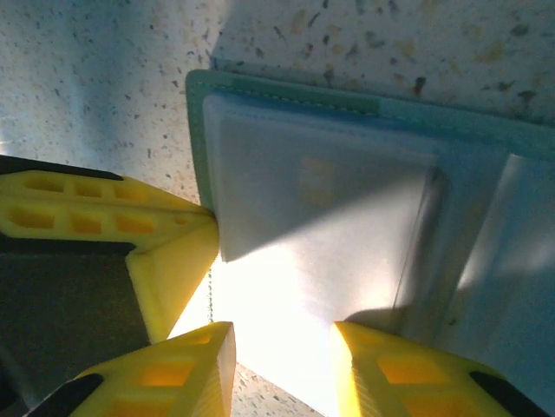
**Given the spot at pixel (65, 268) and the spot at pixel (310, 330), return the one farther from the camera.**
the spot at pixel (310, 330)

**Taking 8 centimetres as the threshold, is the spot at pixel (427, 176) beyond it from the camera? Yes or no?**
no

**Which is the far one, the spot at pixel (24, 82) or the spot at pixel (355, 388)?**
the spot at pixel (24, 82)

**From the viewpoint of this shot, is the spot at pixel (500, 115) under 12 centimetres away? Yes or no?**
yes

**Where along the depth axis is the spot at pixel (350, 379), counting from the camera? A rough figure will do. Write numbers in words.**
seven centimetres

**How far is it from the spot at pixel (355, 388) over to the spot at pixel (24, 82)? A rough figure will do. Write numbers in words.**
twenty-two centimetres

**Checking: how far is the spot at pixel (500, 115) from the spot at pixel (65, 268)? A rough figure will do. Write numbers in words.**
nine centimetres

